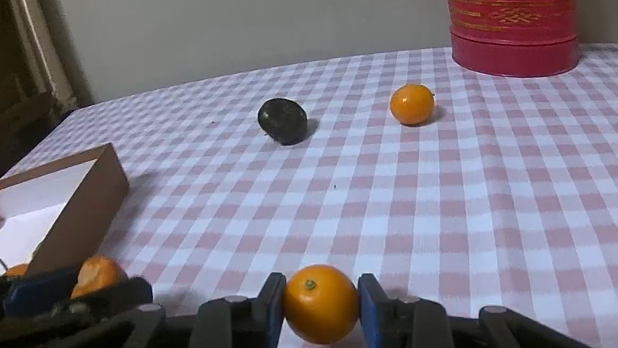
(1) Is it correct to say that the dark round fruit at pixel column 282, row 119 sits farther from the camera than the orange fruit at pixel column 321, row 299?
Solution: yes
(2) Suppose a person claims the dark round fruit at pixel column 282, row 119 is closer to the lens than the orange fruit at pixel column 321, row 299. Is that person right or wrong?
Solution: wrong
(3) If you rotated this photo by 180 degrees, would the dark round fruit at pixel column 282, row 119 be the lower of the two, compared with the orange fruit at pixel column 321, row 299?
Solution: yes
